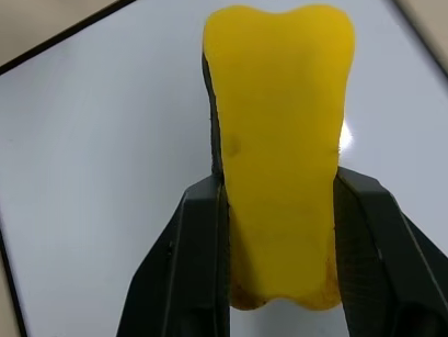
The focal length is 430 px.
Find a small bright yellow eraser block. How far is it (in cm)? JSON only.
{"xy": [278, 65], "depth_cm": 9.2}
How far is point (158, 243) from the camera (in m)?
0.074
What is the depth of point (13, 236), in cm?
17.2
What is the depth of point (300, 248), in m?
0.092
